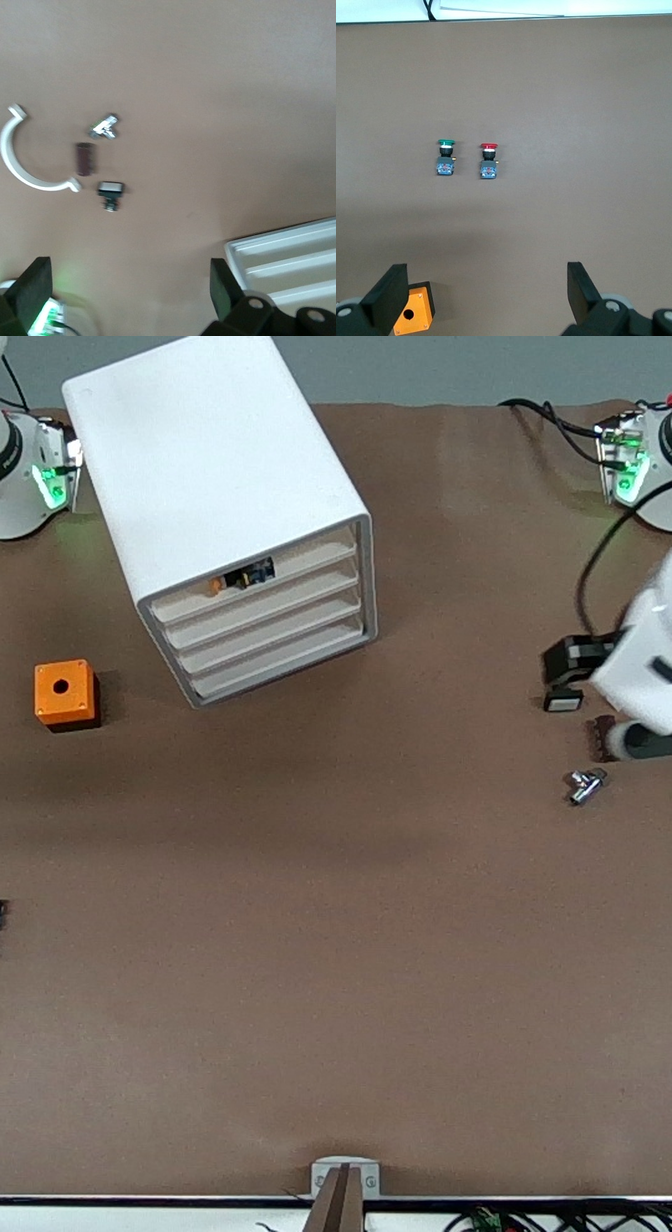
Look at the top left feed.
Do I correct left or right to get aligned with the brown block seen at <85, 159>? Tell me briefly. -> Easy: left.
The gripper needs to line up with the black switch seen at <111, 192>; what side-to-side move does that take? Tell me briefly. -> About 0.062 meters left, I think.
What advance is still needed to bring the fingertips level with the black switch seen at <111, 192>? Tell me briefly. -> 0.378 meters in the pointing direction.
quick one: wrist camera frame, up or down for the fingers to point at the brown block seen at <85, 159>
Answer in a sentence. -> The gripper should go up.
